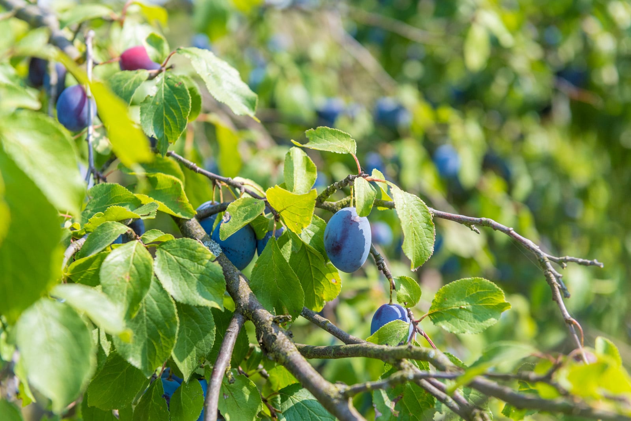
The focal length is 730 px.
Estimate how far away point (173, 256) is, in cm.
48.2
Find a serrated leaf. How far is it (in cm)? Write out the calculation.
Position in the image: (55, 351)
Opposite edges: (42, 299), (69, 403)
Size in the image = sqrt((69 - 42)^2 + (403 - 299)^2) = 107 px
Real size ≈ 5.6 cm
Distance = focal length * real size / size in the image = 730 * 5.6 / 107 = 38.2 cm
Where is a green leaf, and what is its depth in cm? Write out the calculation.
Position in the image: (113, 118)
Opposite edges: (62, 52), (144, 161)
Size in the image = sqrt((144 - 62)^2 + (161 - 52)^2) = 136 px
Real size ≈ 6.8 cm
Distance = focal length * real size / size in the image = 730 * 6.8 / 136 = 36.5 cm
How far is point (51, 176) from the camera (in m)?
0.362
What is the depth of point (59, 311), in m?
0.390
